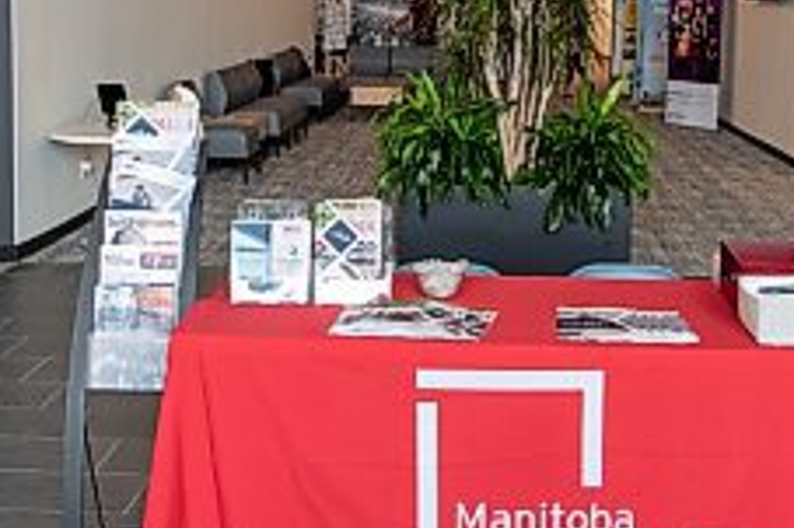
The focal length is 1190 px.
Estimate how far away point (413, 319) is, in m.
2.816
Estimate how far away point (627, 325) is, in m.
2.838
